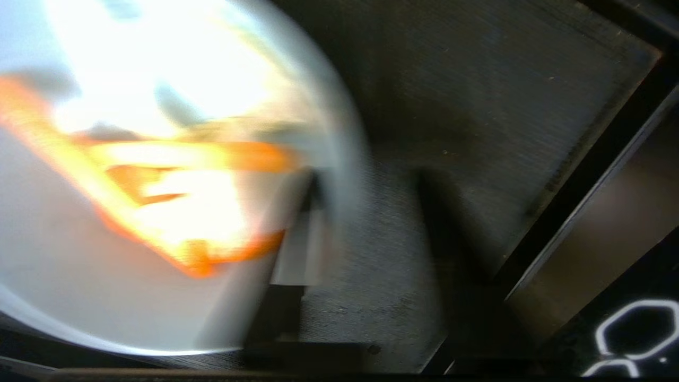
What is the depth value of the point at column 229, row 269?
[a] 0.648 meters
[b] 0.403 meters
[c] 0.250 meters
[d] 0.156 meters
[d] 0.156 meters
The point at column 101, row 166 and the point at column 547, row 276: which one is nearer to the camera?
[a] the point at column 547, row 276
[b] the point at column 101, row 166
[b] the point at column 101, row 166
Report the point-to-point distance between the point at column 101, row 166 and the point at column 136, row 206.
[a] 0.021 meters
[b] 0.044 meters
[a] 0.021 meters
